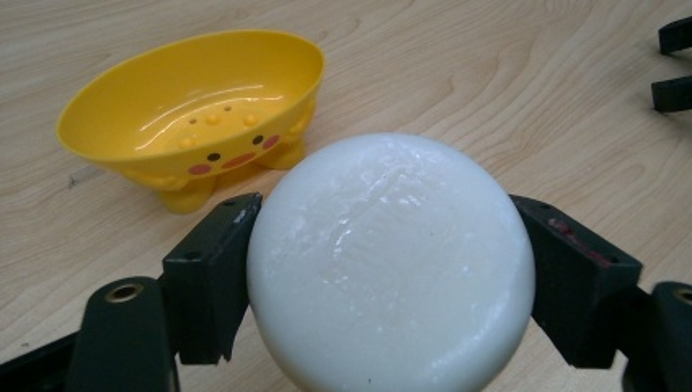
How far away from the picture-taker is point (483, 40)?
296 millimetres

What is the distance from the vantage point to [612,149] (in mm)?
240

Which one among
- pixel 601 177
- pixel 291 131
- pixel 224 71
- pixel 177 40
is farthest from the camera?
pixel 177 40

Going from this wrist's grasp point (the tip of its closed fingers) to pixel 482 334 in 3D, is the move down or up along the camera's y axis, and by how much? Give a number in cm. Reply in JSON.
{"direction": "down", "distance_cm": 1.9}

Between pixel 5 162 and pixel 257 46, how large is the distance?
0.534 feet

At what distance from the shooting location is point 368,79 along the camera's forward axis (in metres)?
0.26

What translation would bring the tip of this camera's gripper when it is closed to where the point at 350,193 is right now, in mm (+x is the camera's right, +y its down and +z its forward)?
(-9, -8, -35)

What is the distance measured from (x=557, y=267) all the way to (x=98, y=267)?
7.86 inches

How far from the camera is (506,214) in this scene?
7.8 cm

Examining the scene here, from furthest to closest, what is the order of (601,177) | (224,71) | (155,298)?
(601,177) → (224,71) → (155,298)

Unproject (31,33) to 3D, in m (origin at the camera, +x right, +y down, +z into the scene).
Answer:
(-0.238, -0.123, 0.266)

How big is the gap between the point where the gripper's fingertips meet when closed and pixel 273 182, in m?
0.11

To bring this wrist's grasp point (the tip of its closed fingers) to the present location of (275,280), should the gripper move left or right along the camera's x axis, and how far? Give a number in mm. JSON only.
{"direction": "left", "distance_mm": 24}

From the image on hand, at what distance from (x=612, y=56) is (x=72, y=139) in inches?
15.07

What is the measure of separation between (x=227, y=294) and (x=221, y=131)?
14.9 cm

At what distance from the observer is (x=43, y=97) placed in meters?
0.23

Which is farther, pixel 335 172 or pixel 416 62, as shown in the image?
pixel 416 62

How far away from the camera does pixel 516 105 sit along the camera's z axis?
25.7 cm

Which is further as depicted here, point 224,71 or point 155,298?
point 224,71

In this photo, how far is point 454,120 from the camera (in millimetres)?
246

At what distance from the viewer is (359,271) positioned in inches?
2.82

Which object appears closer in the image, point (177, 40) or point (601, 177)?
point (601, 177)

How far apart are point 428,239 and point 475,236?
0.01m

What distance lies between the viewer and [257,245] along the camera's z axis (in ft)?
0.26

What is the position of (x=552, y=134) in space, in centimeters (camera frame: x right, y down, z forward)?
(14.2, -4.3, 24.3)

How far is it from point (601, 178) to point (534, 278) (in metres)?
0.20

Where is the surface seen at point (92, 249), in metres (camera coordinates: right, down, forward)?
(-0.132, 0.027, 0.182)
